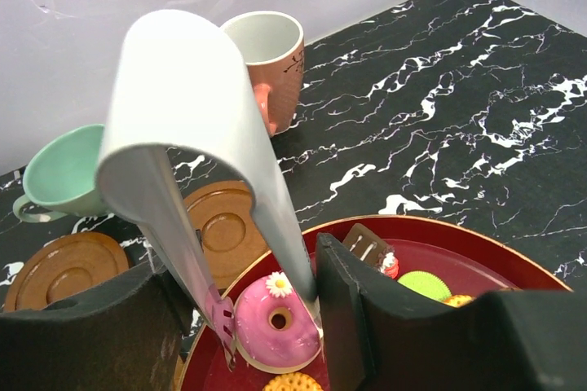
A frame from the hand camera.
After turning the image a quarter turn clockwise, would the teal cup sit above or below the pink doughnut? Above
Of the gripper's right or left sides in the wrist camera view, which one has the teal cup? Left
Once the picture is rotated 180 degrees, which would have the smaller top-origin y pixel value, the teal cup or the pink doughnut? The pink doughnut
